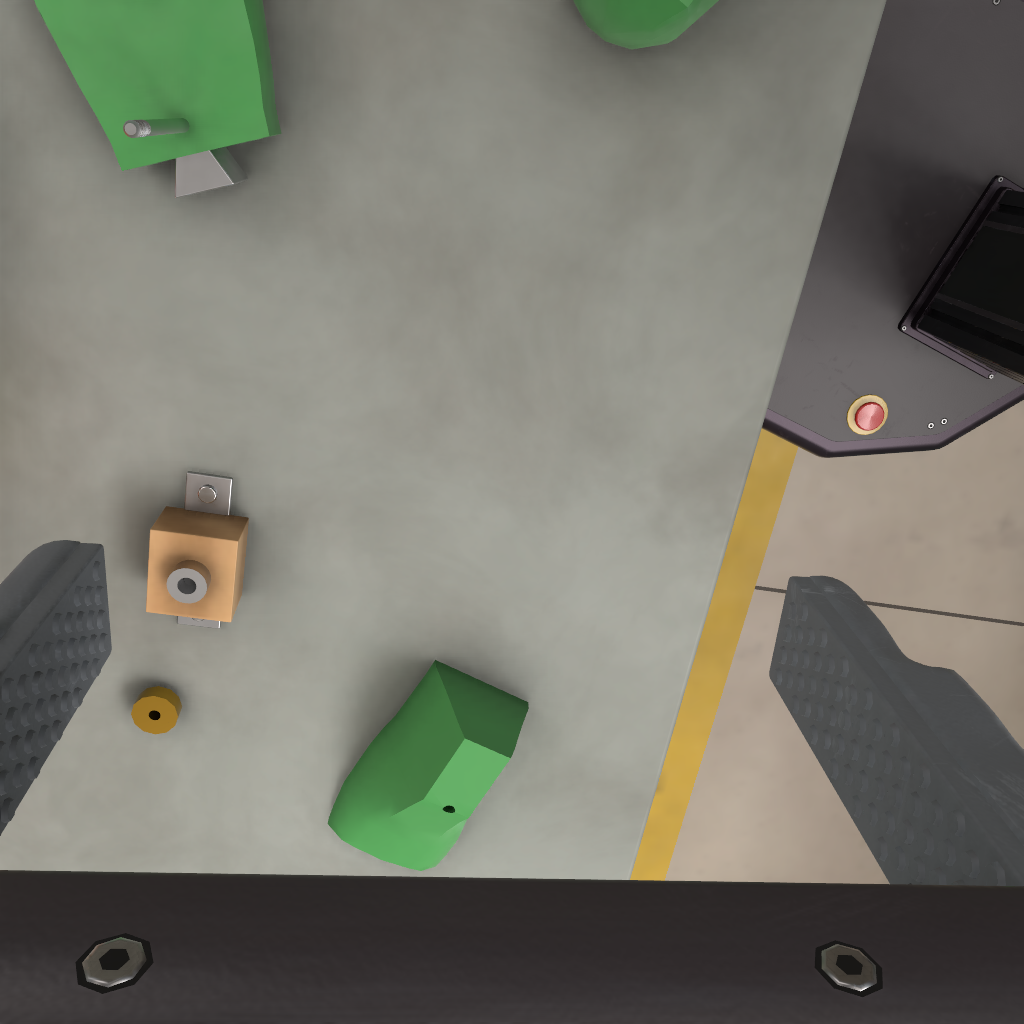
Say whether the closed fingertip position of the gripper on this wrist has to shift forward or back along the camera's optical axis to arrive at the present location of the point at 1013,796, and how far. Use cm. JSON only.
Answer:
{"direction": "back", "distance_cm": 5.3}

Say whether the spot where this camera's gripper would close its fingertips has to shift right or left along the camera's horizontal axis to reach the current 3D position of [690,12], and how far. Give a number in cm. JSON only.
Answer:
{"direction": "right", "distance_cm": 7.8}

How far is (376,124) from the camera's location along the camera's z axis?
1.507 feet

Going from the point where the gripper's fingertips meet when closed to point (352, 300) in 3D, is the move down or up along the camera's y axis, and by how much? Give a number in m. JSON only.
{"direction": "up", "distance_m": 0.123}

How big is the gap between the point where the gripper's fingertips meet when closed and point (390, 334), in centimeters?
35.5

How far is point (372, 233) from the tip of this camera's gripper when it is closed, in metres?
0.355

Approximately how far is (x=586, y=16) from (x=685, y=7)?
3.28 inches

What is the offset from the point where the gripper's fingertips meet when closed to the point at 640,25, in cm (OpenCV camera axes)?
(6.0, -20.9, 22.2)

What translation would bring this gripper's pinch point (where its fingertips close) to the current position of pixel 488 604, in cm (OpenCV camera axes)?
(-0.4, 3.6, 39.8)

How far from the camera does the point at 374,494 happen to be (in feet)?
1.739

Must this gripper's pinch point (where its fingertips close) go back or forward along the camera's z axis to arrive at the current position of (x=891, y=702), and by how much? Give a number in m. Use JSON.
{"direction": "back", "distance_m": 0.034}

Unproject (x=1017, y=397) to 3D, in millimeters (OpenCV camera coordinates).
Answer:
(579, -131, 1118)

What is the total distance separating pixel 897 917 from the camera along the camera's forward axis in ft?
0.244

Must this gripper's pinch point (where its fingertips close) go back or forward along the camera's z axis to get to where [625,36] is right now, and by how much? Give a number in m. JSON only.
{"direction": "forward", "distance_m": 0.250}

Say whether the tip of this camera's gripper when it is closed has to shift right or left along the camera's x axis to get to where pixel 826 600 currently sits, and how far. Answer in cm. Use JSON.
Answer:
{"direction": "right", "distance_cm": 6.0}

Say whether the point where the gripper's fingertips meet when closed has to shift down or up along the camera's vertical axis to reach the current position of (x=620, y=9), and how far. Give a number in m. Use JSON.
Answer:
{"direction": "up", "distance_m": 0.214}

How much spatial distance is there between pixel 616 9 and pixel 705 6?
0.043 metres

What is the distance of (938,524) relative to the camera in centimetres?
146.7

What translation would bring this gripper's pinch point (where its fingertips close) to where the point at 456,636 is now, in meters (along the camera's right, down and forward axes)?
(-0.023, 0.056, 0.405)
